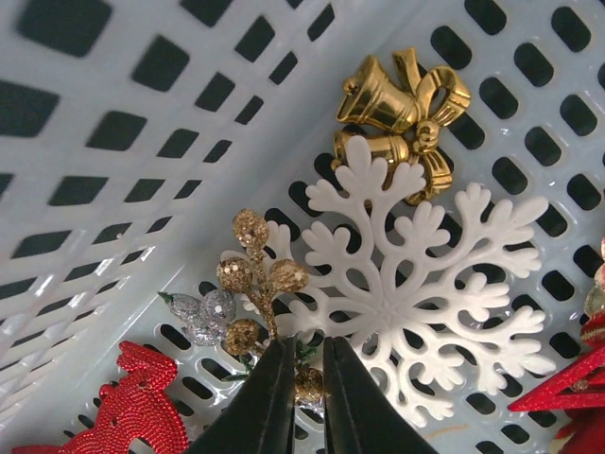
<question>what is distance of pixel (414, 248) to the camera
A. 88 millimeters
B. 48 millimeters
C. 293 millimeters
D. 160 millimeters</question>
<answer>A</answer>
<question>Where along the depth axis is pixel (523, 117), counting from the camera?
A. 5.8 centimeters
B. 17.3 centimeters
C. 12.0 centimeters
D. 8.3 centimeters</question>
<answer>D</answer>
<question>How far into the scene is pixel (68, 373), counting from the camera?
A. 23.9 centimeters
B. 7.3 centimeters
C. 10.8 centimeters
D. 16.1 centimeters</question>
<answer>C</answer>
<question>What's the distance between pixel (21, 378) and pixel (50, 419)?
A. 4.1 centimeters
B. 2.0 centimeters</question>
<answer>A</answer>
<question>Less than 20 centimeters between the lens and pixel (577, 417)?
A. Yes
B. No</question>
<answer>A</answer>
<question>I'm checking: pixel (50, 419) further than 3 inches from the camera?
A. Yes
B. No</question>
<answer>A</answer>
